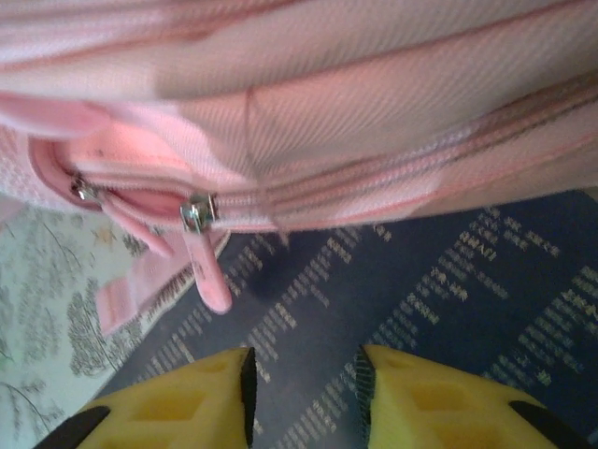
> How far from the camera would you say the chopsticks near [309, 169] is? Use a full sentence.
I don't see any chopsticks in this image.
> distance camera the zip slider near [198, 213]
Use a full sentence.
The zip slider near [198, 213] sits 105 mm from the camera.
